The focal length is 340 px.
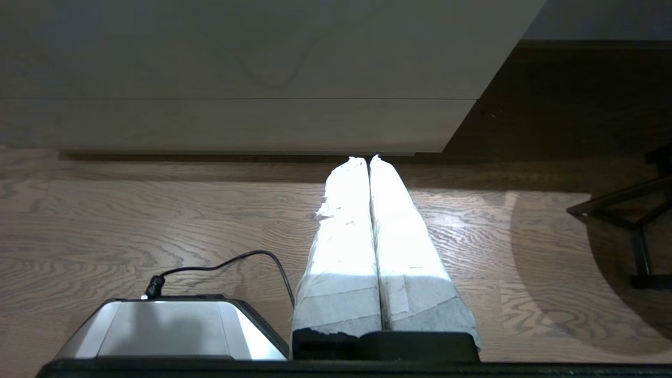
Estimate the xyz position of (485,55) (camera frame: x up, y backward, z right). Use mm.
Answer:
(199, -500, 218)

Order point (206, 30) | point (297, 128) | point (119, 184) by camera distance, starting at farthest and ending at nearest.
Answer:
point (119, 184) > point (297, 128) > point (206, 30)

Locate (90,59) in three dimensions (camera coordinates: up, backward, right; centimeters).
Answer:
(21.1, -54.5, -40.1)

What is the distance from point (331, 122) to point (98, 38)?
0.411m

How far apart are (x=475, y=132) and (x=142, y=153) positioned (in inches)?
35.91

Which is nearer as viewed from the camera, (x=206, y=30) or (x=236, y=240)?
(x=206, y=30)

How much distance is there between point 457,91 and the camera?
59.1 centimetres

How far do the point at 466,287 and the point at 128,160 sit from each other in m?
0.977

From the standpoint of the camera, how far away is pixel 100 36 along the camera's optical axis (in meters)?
0.490

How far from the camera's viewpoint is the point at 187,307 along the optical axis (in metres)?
0.601

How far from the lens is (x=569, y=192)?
88.5 cm

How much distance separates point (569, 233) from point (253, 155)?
2.818 ft

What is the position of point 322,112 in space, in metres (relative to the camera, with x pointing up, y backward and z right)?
(0.154, -0.676, -0.032)

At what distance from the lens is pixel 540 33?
943 millimetres

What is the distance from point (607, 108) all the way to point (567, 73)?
0.482 feet

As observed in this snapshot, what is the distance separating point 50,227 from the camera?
916 mm

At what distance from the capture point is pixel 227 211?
0.910 meters

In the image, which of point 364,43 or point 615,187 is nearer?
point 364,43

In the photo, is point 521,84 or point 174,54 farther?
point 521,84

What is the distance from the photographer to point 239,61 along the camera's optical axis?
540 millimetres

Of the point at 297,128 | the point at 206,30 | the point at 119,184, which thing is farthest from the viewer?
the point at 119,184

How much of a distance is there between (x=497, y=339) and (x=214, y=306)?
648 mm

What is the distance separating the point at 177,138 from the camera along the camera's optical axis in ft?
2.656
